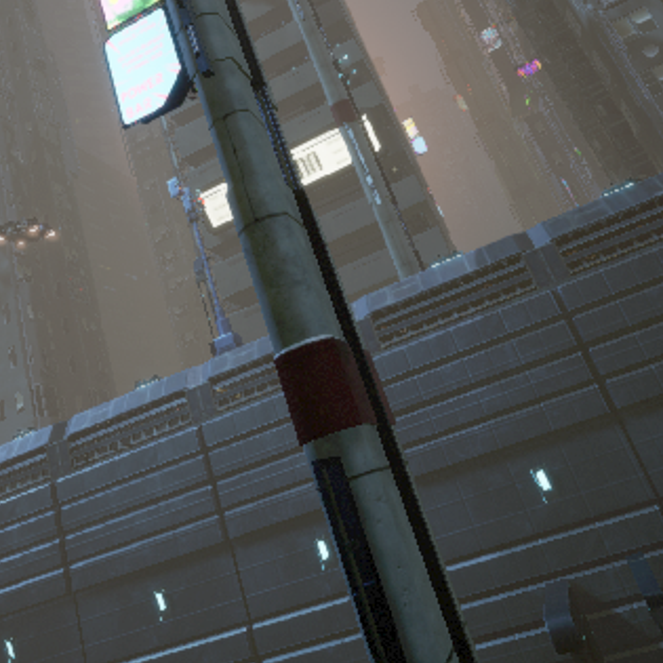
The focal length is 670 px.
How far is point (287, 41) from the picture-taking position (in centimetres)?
3686

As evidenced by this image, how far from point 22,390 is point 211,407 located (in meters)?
24.7

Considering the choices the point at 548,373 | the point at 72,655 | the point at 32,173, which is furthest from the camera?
the point at 32,173

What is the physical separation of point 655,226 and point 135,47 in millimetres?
15627

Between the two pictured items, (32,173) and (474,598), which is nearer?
(474,598)

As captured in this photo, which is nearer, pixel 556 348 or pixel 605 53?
pixel 556 348

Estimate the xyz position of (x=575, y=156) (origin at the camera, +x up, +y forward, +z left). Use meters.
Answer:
(12.58, 47.55, -17.02)

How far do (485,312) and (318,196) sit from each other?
57.4ft

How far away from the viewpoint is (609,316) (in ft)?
64.3

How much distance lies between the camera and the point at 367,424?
28.0ft

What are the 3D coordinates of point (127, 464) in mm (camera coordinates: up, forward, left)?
(-4308, 23474, 7021)

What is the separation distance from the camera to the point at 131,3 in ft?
35.9

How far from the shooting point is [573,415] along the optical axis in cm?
1962

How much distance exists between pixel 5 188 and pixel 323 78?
31.1m

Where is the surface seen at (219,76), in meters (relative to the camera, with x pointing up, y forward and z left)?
(3.80, 9.41, 1.66)

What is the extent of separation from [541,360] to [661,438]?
340cm

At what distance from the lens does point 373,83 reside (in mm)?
34985

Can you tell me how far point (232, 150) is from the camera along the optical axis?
9.19 m

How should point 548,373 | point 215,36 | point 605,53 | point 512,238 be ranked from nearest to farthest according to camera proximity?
point 215,36
point 548,373
point 512,238
point 605,53

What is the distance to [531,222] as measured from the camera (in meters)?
69.8

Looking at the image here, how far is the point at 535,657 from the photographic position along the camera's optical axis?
63.5 feet

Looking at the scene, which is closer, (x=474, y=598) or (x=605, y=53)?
(x=474, y=598)

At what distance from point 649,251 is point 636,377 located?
350cm
